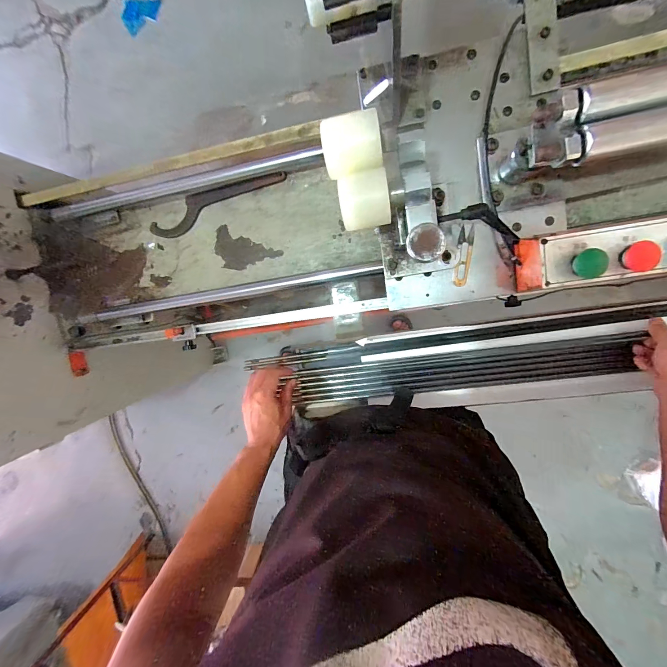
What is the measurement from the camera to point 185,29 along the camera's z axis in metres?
1.352

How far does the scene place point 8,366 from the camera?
67.8 centimetres

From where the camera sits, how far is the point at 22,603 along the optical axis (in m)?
1.767

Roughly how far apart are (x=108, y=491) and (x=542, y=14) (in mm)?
2629

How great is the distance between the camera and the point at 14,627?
5.646ft

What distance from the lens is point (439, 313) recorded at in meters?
1.304

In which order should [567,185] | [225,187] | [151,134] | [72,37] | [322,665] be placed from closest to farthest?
[322,665] < [567,185] < [225,187] < [72,37] < [151,134]

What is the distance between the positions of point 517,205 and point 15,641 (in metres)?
3.001

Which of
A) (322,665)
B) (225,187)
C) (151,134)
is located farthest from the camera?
(151,134)

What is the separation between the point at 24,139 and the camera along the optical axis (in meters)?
1.369

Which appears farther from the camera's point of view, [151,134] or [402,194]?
[151,134]

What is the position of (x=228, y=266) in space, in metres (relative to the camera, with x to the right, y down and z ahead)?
(-0.233, -0.149, 0.697)

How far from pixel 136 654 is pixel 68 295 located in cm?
78.2

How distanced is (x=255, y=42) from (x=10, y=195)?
1281 mm

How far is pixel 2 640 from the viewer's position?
169.4cm

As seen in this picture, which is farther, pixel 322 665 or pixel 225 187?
pixel 225 187

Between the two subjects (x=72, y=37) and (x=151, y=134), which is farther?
(x=151, y=134)

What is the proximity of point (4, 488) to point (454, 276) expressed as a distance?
99.69 inches

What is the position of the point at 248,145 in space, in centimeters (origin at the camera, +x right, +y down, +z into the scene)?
(-17.2, -37.9, 63.4)

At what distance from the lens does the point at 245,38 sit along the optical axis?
55.46 inches

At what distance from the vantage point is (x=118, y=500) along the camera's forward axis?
192.2cm

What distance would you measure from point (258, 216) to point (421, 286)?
14.80 inches

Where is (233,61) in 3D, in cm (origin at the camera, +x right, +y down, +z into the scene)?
(-46.0, -125.6, 145.3)
